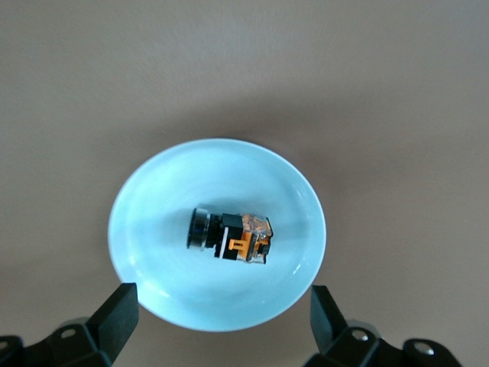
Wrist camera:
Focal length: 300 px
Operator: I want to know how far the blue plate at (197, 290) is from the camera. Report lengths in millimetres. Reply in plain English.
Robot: Depth: 290mm.
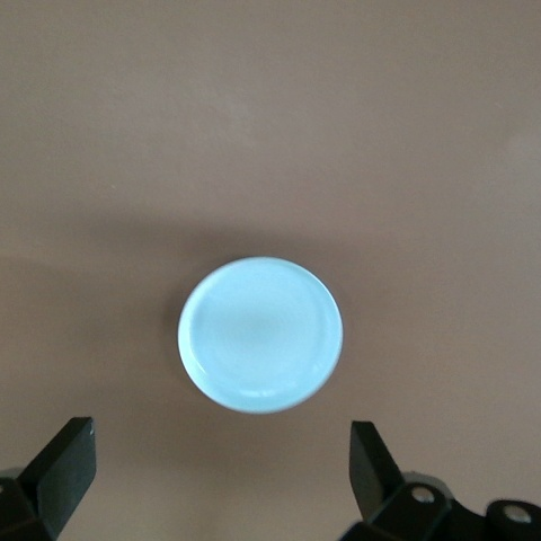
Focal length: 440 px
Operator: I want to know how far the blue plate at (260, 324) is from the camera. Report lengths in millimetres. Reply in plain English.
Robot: Depth: 506mm.
